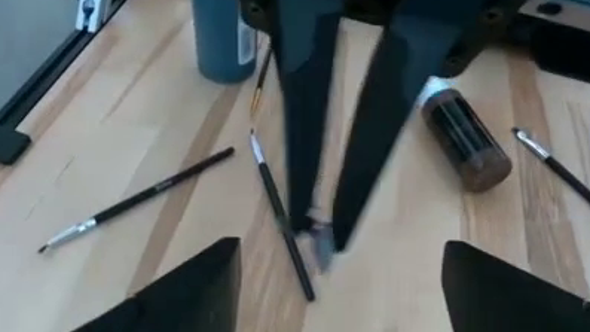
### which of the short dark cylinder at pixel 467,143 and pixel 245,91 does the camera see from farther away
Pixel 245,91.

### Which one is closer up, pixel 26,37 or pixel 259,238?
Pixel 259,238.

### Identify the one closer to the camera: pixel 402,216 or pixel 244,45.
Pixel 402,216.

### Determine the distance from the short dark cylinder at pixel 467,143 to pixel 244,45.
18cm.

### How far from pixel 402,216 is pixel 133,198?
18cm.

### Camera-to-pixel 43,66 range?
39cm.

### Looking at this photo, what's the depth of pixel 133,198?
31cm.

